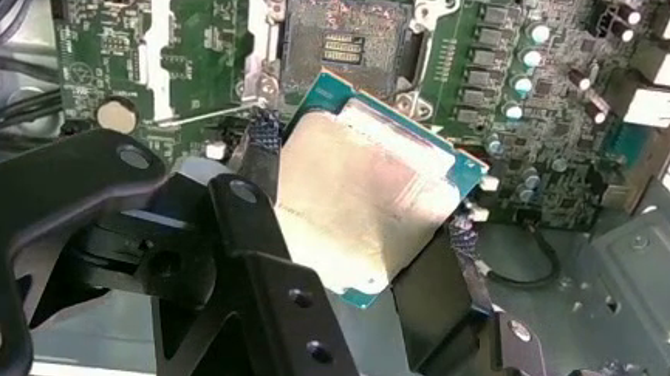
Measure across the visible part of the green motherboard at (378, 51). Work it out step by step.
Actual size: about 28.4 cm
Edges: (59, 51), (632, 51)
Size in the image = 632 - 59 = 573 px
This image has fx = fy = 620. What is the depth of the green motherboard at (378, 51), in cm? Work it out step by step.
Distance = focal length * actual size / size in the image = 620 * 28.4 / 573 = 30.7 cm
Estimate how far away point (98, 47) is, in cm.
30.6
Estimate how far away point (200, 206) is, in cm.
11.0
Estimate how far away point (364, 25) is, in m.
0.294
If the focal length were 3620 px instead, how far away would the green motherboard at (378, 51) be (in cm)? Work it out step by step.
Distance = focal length * actual size / size in the image = 3620 * 28.4 / 573 = 179.4 cm
